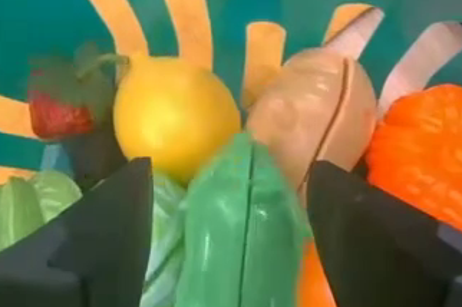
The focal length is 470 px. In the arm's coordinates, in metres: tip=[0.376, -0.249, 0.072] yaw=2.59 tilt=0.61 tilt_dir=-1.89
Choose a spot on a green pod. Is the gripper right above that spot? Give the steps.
Green pod: pixel (241, 233)
Spot straight below the gripper: (232, 194)
Error right in the image ≈ 0.001 m
Error up in the image ≈ -0.010 m
Image right, in the arm's axes = (cos(yaw), sin(yaw)) = (cos(2.59), sin(2.59)) = (-0.852, 0.524)
Image up, in the arm's axes = (-sin(yaw), cos(yaw)) = (-0.524, -0.852)
Move = error right · image right + error up · image up = 0.001 · (-0.852, 0.524) + (-0.010) · (-0.524, -0.852) = (0.004, 0.009) m
Goal = tip + move = (0.376, -0.249) + (0.004, 0.009) = (0.380, -0.240) m
Length of the move = √(0.004² + 0.009²) = 0.010 m
Lined up (within 0.02 m)? 0.010 < 0.02, so yes
